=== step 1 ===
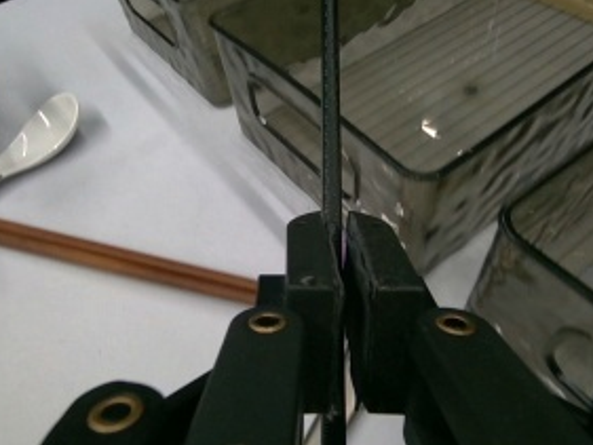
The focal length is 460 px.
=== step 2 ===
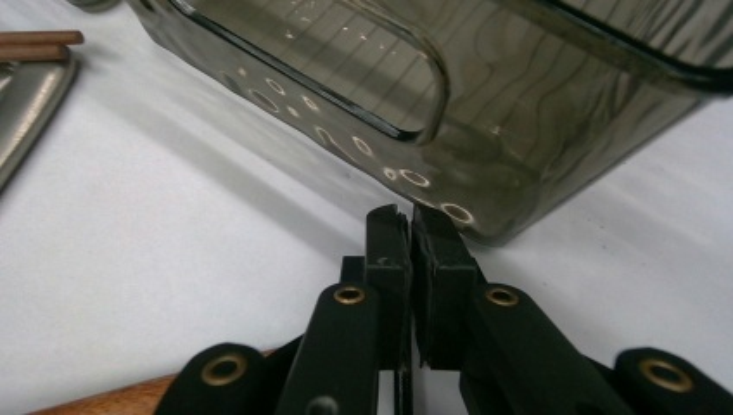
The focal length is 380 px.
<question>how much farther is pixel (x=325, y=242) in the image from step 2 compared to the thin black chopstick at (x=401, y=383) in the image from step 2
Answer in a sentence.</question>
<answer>How much farther pixel (x=325, y=242) in the image from step 2 is than the thin black chopstick at (x=401, y=383) in the image from step 2 from the camera: 3 centimeters.</answer>
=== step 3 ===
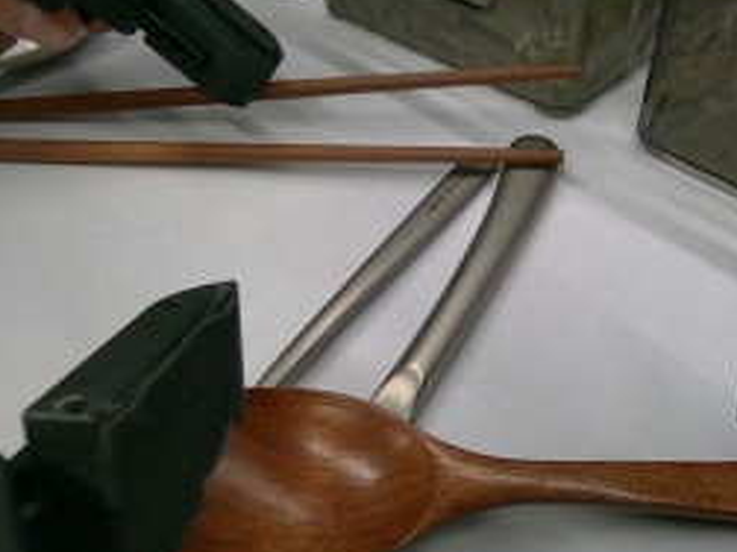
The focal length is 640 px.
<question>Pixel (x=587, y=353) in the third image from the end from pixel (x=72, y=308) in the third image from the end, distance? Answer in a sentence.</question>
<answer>The straight-line distance between pixel (x=587, y=353) in the third image from the end and pixel (x=72, y=308) in the third image from the end is 22 centimeters.</answer>
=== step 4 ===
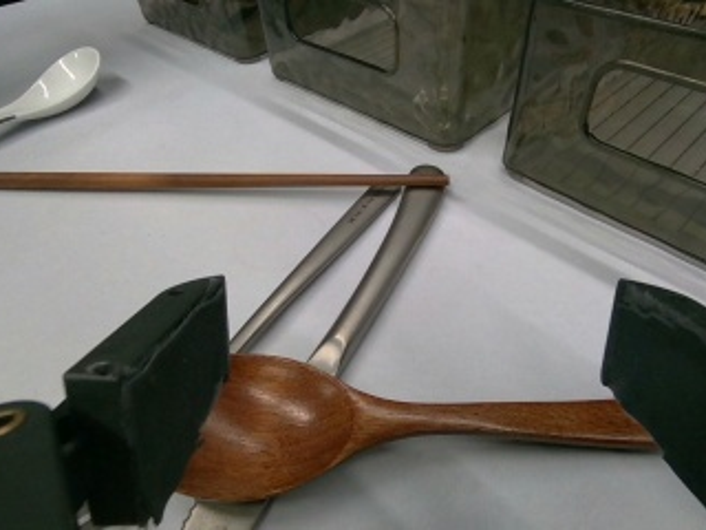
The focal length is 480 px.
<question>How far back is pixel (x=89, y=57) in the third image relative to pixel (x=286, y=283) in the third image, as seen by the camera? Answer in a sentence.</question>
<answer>The additional distance from the camera to pixel (x=89, y=57) in the third image, beyond pixel (x=286, y=283) in the third image, is 12 centimeters.</answer>
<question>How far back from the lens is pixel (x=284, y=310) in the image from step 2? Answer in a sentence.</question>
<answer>Seen from the camera, pixel (x=284, y=310) in the image from step 2 lies at a depth of 10 centimeters.</answer>
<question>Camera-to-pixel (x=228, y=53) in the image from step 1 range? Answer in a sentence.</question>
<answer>Relative to the camera, pixel (x=228, y=53) in the image from step 1 sits at a depth of 23 centimeters.</answer>
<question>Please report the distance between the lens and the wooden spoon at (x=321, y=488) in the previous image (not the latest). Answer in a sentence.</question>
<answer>The z-distance from the camera to the wooden spoon at (x=321, y=488) in the previous image (not the latest) is 13 centimeters.</answer>
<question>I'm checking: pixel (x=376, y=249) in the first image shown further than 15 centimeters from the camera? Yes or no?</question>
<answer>no</answer>
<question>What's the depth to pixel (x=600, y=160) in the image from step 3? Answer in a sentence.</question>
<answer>The depth of pixel (x=600, y=160) in the image from step 3 is 21 centimeters.</answer>
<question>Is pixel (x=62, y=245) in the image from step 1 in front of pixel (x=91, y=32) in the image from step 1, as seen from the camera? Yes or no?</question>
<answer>yes</answer>
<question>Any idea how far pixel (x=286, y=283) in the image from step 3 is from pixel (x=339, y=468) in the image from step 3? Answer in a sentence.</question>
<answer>The vector from pixel (x=286, y=283) in the image from step 3 to pixel (x=339, y=468) in the image from step 3 has a length of 7 centimeters.</answer>
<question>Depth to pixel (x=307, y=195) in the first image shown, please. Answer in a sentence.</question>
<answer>From the look of it, pixel (x=307, y=195) in the first image shown is 25 centimeters from the camera.</answer>
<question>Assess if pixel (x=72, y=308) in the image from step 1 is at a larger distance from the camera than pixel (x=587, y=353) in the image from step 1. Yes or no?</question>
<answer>yes</answer>
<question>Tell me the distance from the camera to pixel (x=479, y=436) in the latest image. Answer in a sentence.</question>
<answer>Pixel (x=479, y=436) in the latest image has a depth from the camera of 14 centimeters.</answer>
